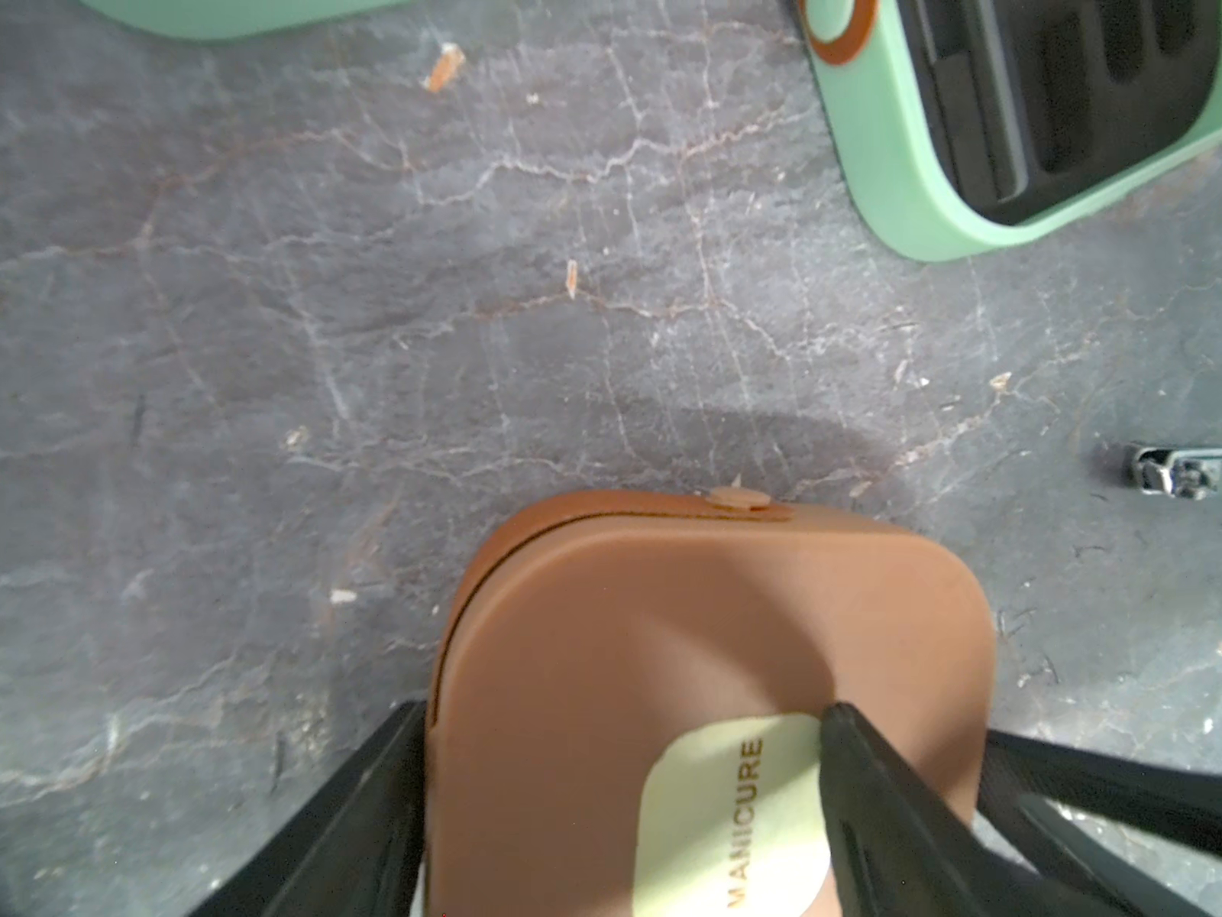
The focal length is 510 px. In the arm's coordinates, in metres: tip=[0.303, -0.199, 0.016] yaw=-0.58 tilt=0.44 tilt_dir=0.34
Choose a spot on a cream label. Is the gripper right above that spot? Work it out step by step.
Cream label: at (726, 808)
Spot straight below the gripper: (622, 736)
Gap right in the picture ≈ 0.017 m
Gap up in the picture ≈ -0.009 m
Picture right, in the arm's axes = (cos(yaw), sin(yaw)) = (cos(-0.58), sin(-0.58)) = (0.836, -0.548)
Picture up, in the arm's axes = (-sin(yaw), cos(yaw)) = (0.548, 0.836)
Move = gap right × picture right + gap up × picture up = 0.017 × (0.836, -0.548) + (-0.009) × (0.548, 0.836) = (0.009, -0.017) m
Goal = tip + move = (0.303, -0.199) + (0.009, -0.017) = (0.312, -0.216) m
Length of the move = √(0.009² + (-0.017)²) = 0.019 m
Lined up (within 0.02 m)? 0.019 < 0.02, so yes
